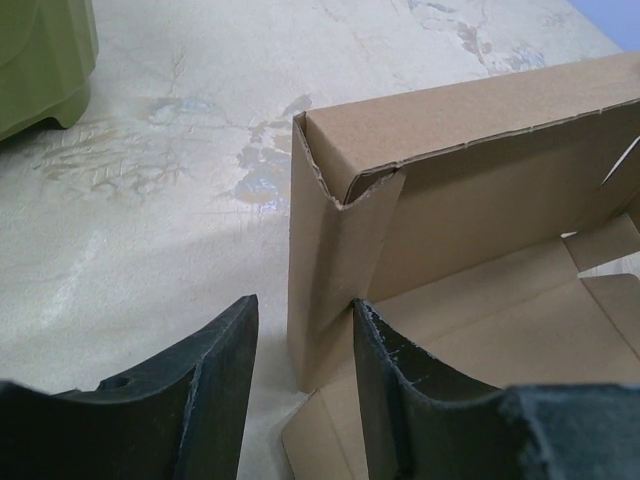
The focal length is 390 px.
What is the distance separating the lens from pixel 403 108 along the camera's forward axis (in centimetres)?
11.0

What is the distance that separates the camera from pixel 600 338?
23.9cm

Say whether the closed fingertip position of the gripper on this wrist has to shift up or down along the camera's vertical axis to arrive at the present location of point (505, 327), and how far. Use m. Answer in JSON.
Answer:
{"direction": "down", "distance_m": 0.026}

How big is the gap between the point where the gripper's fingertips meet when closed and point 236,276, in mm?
75

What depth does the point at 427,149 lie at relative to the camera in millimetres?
100

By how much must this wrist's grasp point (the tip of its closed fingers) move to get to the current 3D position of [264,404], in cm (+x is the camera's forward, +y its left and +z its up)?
(3.5, 2.1, -5.2)

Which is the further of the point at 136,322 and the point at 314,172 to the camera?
the point at 136,322

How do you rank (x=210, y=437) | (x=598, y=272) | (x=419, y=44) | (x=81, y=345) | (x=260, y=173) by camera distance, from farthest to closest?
(x=419, y=44)
(x=598, y=272)
(x=260, y=173)
(x=81, y=345)
(x=210, y=437)

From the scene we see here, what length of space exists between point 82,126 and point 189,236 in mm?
97

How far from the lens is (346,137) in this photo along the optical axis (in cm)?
9.7

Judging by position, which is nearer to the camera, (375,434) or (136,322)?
(375,434)

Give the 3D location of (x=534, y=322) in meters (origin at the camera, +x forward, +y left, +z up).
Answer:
(0.236, -0.127, -0.048)

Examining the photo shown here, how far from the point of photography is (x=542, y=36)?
1.613 ft

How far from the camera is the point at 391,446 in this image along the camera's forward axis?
0.064 metres

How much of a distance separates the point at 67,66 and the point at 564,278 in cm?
31.3

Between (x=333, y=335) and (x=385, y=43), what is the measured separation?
32.2 centimetres

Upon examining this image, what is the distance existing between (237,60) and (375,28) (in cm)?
16.0

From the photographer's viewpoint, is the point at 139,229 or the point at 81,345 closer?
the point at 81,345

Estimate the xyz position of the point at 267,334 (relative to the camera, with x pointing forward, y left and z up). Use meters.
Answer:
(0.200, 0.030, -0.047)

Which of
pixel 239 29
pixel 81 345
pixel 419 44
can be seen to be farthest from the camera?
pixel 419 44

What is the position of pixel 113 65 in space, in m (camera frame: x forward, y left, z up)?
(0.261, 0.144, 0.120)

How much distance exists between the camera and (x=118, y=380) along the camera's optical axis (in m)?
0.074

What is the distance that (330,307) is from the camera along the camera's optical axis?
5.22 inches

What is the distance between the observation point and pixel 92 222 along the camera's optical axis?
203mm

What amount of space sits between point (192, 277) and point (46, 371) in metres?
0.073

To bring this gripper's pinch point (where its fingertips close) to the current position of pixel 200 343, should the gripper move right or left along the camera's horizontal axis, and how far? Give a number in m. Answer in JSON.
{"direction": "left", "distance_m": 0.023}

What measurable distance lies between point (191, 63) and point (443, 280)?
0.234 metres
